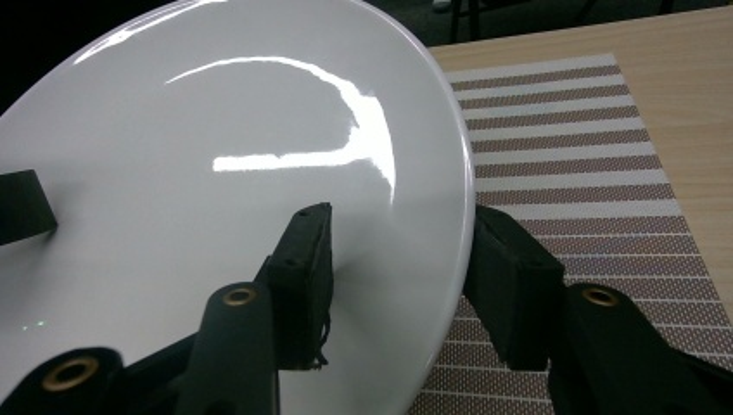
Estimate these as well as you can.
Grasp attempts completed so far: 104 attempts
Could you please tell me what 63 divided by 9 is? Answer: 63 divided by 9 is 7.
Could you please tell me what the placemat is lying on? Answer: On the table.
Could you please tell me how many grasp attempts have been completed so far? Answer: So far, 104 grasp attempts have been completed.
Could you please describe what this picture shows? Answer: Dark gripper fingers are positioned at the rim of a glossy white plate, with a striped placemat and a light wood-toned table beside and beneath it.
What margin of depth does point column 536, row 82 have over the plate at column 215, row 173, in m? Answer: 0.142 m
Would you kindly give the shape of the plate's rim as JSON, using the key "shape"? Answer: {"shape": "curved"}
